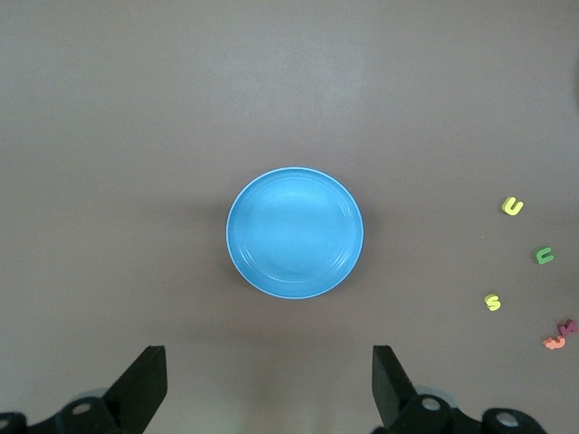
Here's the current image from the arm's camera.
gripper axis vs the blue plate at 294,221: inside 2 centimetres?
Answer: no
